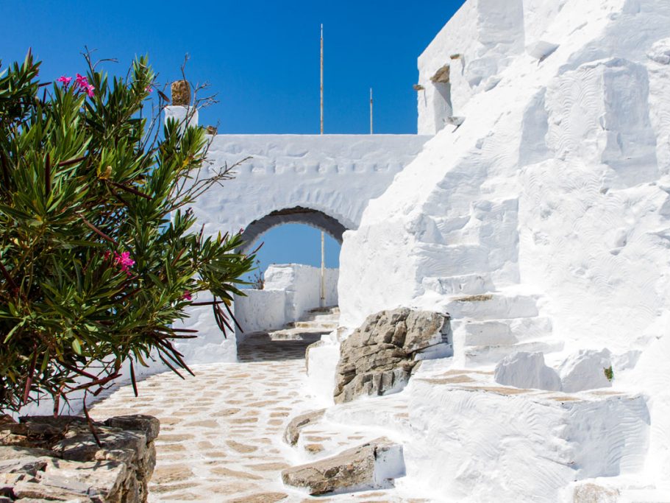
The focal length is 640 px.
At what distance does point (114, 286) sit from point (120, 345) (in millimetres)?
379

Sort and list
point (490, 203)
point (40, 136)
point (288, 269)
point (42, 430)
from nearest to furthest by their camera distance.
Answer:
1. point (40, 136)
2. point (42, 430)
3. point (490, 203)
4. point (288, 269)

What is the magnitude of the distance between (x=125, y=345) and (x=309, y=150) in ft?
28.3

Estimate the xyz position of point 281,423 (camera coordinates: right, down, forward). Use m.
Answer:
(-0.53, 1.69, 6.30)

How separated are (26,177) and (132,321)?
2.18 feet

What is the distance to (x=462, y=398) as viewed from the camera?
3.86 m

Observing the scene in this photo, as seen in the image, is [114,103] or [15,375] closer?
[15,375]

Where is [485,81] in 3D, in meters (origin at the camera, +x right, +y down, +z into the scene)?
(2.08, -2.36, 8.84)

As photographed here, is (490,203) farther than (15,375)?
Yes

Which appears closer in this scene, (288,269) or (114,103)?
(114,103)

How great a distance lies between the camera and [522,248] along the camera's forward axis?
19.7ft

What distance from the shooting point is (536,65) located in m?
7.00

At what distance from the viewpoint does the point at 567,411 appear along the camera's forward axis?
3240 mm

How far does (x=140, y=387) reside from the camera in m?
8.61

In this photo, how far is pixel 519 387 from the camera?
4.14 meters

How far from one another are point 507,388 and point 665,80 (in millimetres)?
2839

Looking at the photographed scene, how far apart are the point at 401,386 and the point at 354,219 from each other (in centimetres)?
563

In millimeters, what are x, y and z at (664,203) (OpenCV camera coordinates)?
(2334, -339, 4488)

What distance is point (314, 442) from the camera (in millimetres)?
4793

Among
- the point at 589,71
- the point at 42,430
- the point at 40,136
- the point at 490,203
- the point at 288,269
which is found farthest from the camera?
the point at 288,269

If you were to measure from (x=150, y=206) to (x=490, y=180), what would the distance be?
4.51 metres

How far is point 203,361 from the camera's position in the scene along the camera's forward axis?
10.4 metres

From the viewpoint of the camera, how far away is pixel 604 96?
5019mm
